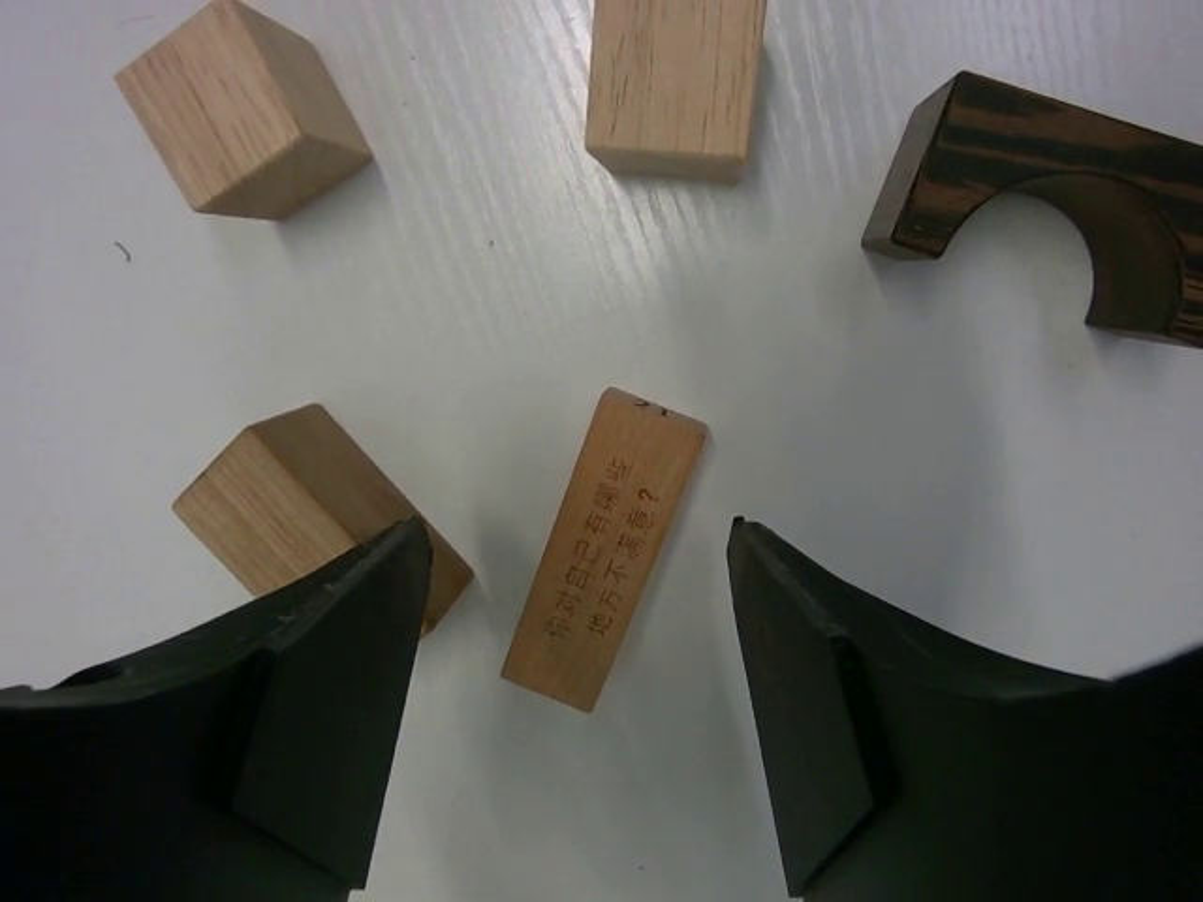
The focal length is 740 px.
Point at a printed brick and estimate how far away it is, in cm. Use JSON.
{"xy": [606, 549], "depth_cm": 16.7}
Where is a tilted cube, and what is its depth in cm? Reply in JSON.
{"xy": [239, 108], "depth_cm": 14.0}
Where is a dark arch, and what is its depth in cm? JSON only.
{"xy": [1053, 198], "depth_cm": 14.5}
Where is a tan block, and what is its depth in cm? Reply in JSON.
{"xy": [301, 504], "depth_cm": 15.7}
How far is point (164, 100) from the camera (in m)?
0.141
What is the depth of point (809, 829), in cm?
9.8
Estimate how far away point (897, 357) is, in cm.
16.0
